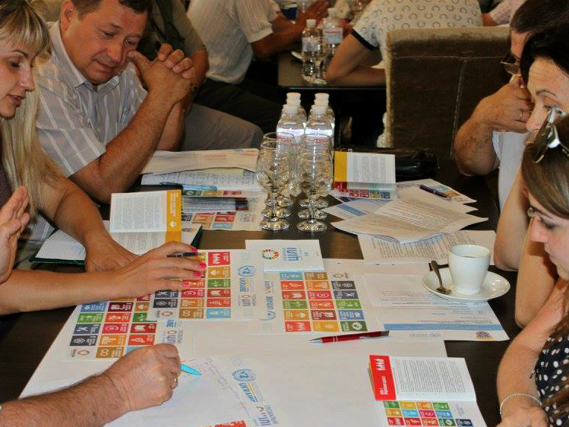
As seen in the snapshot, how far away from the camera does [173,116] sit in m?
2.76

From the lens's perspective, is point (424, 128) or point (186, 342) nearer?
point (186, 342)

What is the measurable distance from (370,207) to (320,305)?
60 cm

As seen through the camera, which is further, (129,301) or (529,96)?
(529,96)

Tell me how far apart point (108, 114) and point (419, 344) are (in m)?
1.61

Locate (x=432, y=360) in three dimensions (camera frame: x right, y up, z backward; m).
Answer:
(0.26, -0.26, -1.39)

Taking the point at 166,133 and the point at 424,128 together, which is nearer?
the point at 166,133

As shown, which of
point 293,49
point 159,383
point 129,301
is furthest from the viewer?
point 293,49

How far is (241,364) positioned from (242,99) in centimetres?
299

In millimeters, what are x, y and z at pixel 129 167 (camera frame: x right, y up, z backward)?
(-464, 138, -2302)

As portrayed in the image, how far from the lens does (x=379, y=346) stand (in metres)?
1.47

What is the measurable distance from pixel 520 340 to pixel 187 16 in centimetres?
287

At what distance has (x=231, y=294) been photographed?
1.66m

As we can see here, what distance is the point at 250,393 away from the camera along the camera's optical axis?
1303 millimetres

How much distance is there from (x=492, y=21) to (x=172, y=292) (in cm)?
329

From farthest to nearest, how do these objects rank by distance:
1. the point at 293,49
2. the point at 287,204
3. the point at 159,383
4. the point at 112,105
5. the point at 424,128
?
the point at 293,49 > the point at 424,128 > the point at 112,105 > the point at 287,204 > the point at 159,383

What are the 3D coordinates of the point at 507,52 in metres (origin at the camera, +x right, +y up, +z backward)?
(0.90, 0.65, -3.15)

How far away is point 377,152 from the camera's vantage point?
8.01ft

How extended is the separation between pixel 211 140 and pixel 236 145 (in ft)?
0.38

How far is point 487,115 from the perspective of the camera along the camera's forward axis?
243 centimetres

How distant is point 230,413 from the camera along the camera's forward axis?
49.2 inches

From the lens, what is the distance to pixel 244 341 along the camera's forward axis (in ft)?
4.82

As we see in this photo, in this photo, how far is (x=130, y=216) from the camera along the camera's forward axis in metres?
2.00
